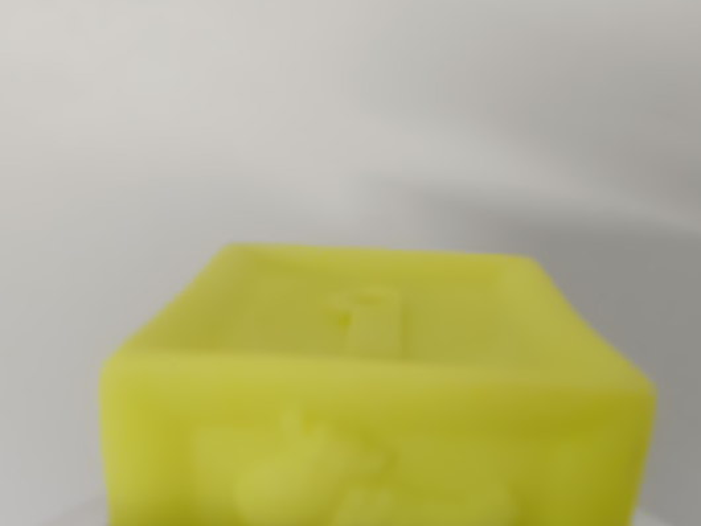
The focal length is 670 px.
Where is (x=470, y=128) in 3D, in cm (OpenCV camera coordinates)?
(3.5, -3.9, 19.8)

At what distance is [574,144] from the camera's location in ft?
0.648

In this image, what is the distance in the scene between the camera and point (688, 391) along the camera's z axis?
0.216 meters

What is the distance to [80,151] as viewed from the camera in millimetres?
203

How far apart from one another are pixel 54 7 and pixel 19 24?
1.2cm

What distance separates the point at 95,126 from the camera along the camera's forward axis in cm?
20.1

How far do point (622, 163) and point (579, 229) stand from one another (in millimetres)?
23

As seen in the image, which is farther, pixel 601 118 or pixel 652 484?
pixel 652 484

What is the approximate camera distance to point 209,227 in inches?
8.17

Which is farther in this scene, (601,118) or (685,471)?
(685,471)

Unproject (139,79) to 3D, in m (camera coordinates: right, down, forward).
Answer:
(-0.061, -0.053, 0.197)

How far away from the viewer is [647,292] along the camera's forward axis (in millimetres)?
208

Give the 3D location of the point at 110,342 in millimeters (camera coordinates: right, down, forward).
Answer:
(-77, 26, 218)

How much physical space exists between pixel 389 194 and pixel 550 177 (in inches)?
1.91

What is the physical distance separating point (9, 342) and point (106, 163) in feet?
0.224

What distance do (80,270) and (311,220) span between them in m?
0.074

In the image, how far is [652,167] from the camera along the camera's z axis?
0.651 feet

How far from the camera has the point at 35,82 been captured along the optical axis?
0.199 metres

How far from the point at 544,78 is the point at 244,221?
0.321ft

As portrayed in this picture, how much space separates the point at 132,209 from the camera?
207 mm

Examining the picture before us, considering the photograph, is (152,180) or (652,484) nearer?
(152,180)
